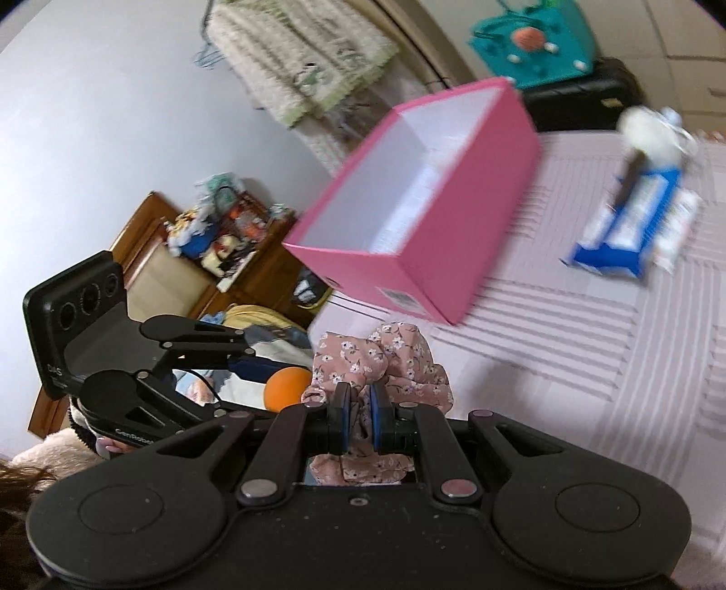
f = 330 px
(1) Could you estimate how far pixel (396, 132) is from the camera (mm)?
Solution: 459 mm
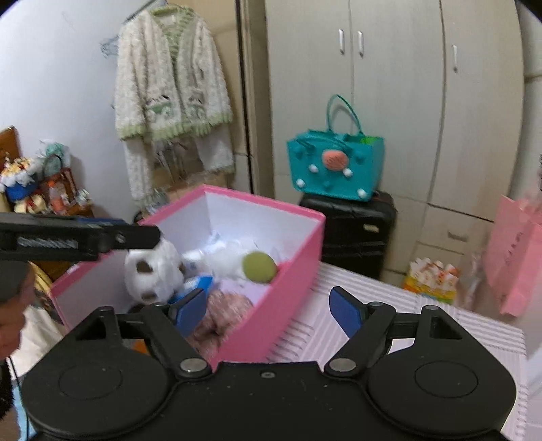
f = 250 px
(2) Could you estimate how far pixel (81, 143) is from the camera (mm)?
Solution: 1122 mm
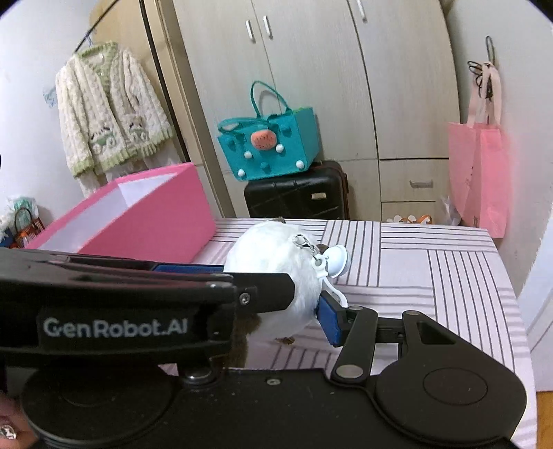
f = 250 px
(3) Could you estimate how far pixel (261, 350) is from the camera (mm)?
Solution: 197 mm
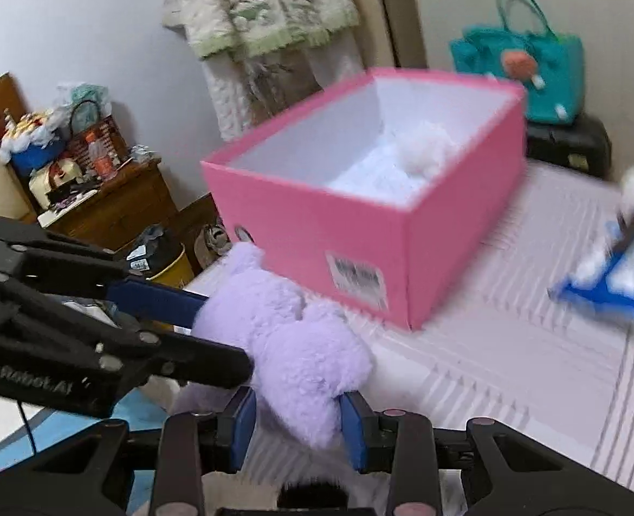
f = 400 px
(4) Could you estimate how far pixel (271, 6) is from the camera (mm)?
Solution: 1031 mm
